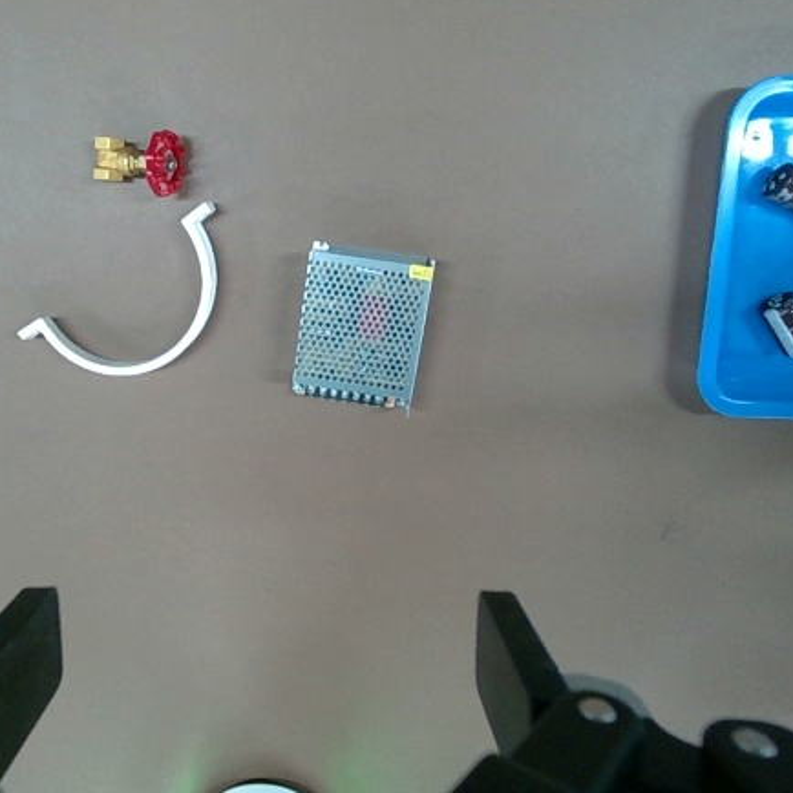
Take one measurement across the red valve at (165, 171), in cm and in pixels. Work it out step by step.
Physical span ≈ 5.0 cm
Edges: (165, 130), (165, 196)
Apparent span = 196 − 130 = 66 px
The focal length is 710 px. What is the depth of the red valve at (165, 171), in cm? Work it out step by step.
Depth = focal length × physical span / apparent span = 710 × 5.0 / 66 = 53.8 cm
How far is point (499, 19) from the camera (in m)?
0.552
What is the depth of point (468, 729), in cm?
67.6
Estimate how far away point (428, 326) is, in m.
0.602
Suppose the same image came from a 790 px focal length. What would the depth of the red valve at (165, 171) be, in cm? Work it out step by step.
Depth = focal length × physical span / apparent span = 790 × 5.0 / 66 = 59.8 cm
